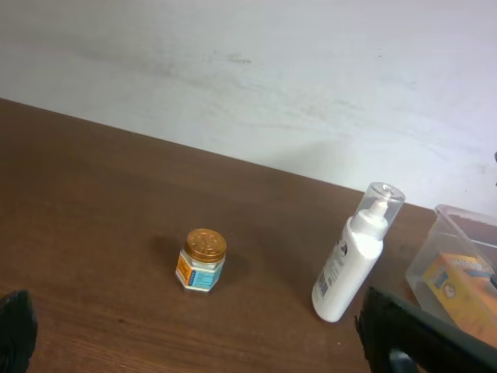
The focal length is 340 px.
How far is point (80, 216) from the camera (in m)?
0.390
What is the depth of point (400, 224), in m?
0.536
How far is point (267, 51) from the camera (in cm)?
53.9
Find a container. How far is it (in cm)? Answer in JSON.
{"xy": [465, 293], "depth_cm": 30.5}
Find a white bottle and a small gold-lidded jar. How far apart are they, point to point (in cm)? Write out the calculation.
White bottle: pixel (357, 249), depth ≈ 28.1 cm
Small gold-lidded jar: pixel (201, 260), depth ≈ 30.2 cm
Offset across the image ≈ 13.2 cm
Depth offset = 30.2 - 28.1 = 2.1 cm
Straight-line distance = √(offset across the image² + depth offset²) = √(13.2² + 2.1²) = 13.4 cm
